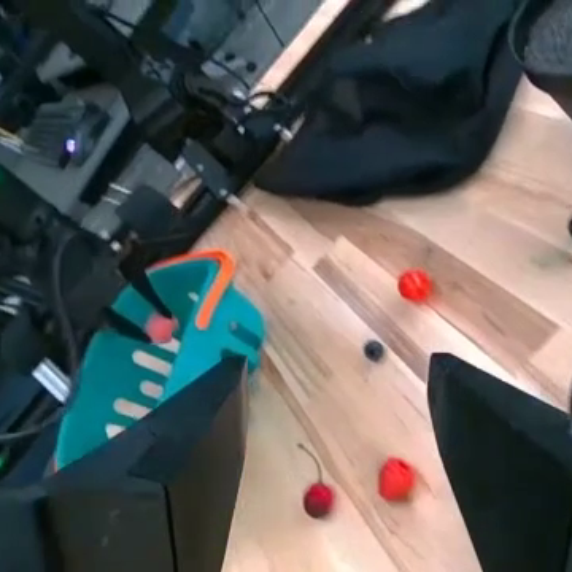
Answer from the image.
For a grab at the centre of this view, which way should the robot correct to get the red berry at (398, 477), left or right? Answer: right
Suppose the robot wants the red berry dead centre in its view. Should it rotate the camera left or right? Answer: right
